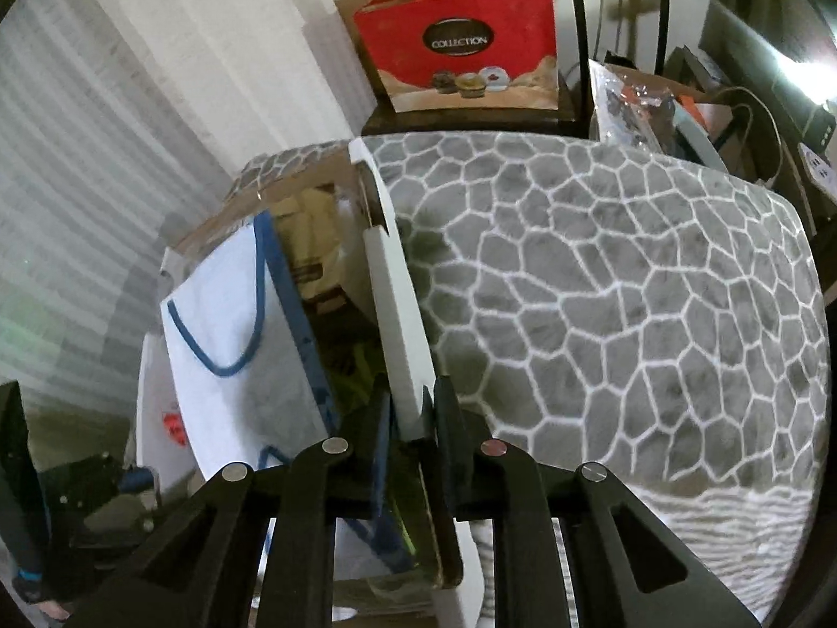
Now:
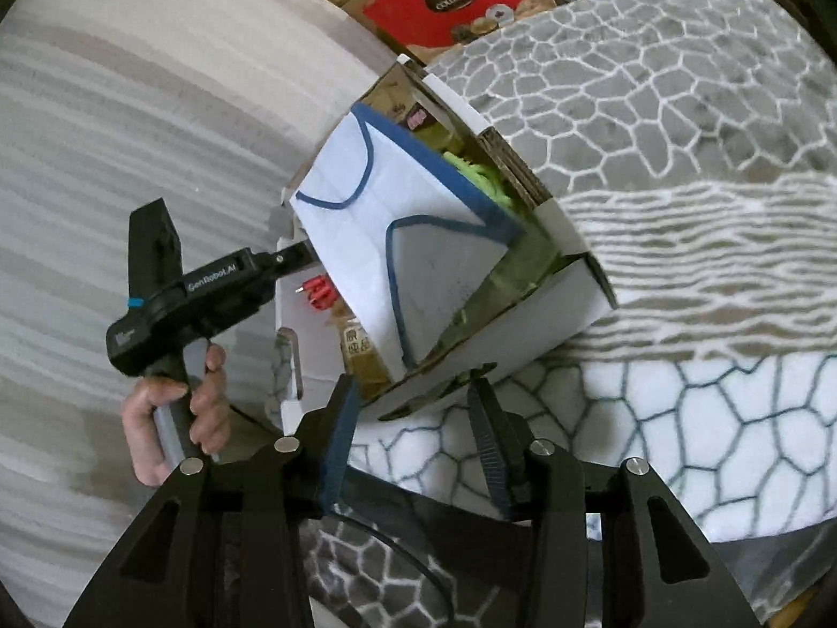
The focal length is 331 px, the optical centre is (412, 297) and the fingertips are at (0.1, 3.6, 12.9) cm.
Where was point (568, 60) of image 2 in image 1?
[561, 240]
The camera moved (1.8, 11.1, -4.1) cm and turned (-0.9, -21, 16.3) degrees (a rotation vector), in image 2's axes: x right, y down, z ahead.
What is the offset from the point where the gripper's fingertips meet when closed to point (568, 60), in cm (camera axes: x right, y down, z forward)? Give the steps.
Match in image 1: (561, 240)
Lens distortion: too large to triangulate
Depth ≈ 18.4 cm
Right of the camera ≈ 12.0 cm
Down from the camera ≈ -18.2 cm
From the fingertips = (right, down, depth) - fingertips = (12.0, -18.2, 18.4) - (0.1, 3.6, 12.9) = (11.9, -21.8, 5.5) cm
Between the fingers? no
